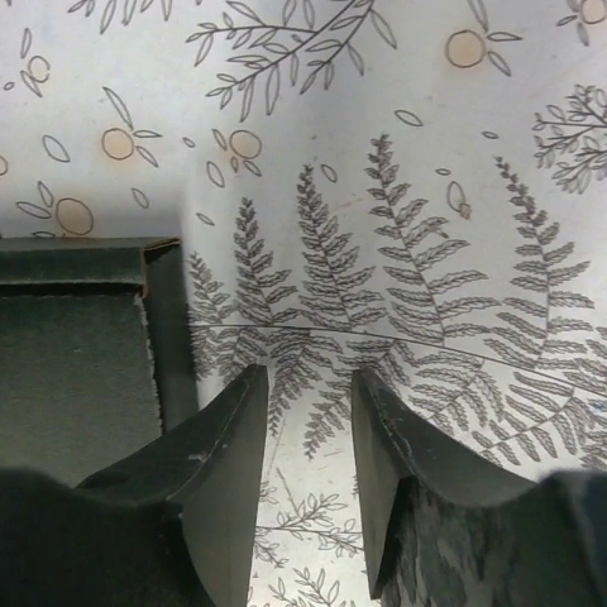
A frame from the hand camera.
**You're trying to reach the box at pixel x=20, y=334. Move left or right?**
Left.

